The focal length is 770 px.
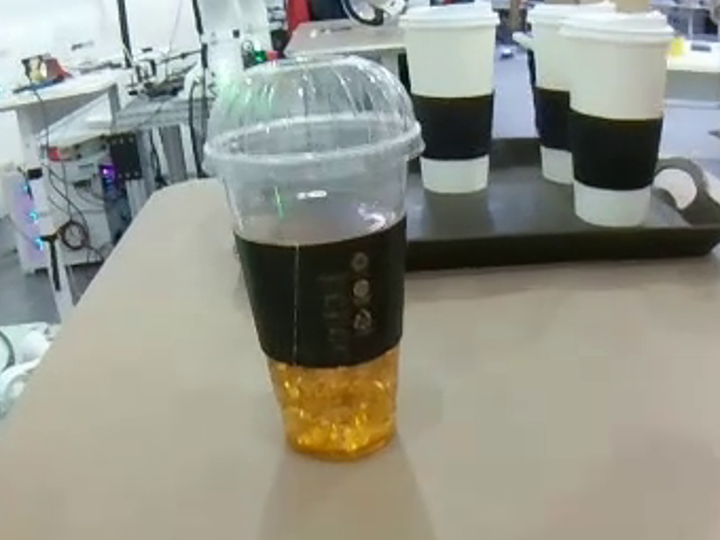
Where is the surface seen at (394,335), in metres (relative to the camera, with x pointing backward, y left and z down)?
(-0.338, -0.015, 0.029)

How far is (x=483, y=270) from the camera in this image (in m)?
0.55

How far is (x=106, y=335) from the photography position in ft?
1.64

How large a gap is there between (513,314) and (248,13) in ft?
7.08

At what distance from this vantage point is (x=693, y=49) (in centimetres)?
189.4

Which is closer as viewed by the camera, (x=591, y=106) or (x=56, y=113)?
(x=591, y=106)

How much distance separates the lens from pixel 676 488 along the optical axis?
314mm

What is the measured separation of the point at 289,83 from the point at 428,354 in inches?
8.07

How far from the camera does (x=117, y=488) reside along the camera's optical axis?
0.34m

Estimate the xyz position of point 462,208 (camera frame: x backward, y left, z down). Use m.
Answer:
(-0.665, -0.089, -0.054)

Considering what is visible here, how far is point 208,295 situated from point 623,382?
296 millimetres

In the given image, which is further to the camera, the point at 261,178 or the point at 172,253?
the point at 172,253

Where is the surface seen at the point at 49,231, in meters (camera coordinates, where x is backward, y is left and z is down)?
(-2.395, 1.019, -0.146)

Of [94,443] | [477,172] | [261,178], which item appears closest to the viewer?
[261,178]

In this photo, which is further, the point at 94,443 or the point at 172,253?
the point at 172,253

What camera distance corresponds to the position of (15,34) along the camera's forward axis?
7.050 ft

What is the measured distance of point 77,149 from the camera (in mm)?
2932

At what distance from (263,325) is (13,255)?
10.989 feet

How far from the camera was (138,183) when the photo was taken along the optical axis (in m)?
2.32

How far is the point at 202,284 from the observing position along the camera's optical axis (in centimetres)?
56.3

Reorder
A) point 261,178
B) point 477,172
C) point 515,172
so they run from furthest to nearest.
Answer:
point 515,172 → point 477,172 → point 261,178

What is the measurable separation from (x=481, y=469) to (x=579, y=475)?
45mm

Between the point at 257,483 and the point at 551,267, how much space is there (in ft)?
0.98
